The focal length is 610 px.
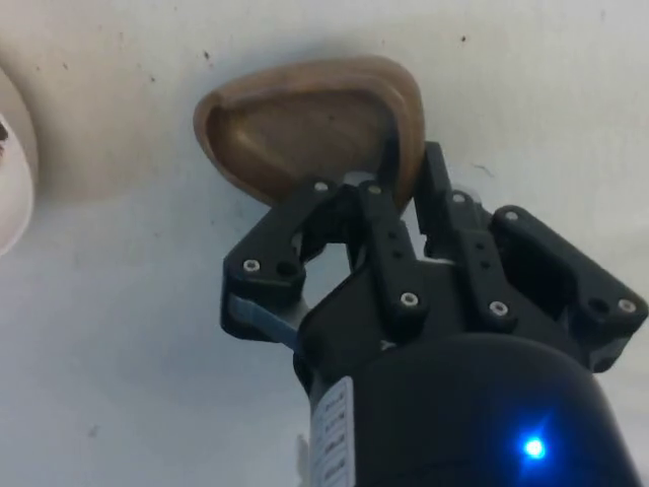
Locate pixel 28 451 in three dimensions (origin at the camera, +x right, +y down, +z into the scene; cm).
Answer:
(-23.4, 15.6, 49.0)

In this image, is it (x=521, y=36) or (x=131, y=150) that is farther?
(x=131, y=150)

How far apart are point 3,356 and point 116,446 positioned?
0.122 m

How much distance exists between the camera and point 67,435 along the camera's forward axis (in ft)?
1.562

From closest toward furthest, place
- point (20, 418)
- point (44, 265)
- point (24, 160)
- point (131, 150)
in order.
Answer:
1. point (24, 160)
2. point (131, 150)
3. point (44, 265)
4. point (20, 418)

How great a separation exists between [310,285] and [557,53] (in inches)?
7.31

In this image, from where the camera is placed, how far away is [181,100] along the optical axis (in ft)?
0.972

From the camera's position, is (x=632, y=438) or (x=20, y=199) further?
(x=632, y=438)

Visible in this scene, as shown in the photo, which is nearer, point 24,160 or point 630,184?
point 24,160

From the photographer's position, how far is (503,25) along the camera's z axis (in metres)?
0.278

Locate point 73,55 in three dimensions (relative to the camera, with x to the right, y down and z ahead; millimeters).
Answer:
(-114, -90, 280)

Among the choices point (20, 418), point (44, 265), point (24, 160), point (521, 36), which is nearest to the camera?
point (24, 160)

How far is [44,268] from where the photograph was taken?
1.192 ft

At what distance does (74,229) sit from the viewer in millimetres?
345

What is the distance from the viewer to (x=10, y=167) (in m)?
0.299

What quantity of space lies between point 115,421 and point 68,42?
11.54 inches

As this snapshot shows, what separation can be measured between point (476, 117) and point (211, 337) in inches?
8.59

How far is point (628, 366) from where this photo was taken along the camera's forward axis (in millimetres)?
441

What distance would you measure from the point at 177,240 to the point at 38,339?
13.0 centimetres

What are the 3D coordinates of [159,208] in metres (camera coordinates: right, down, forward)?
(-0.091, -0.025, 0.338)

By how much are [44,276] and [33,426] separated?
16.2 cm

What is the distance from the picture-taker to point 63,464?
1.651 feet

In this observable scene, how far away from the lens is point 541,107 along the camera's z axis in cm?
30.5
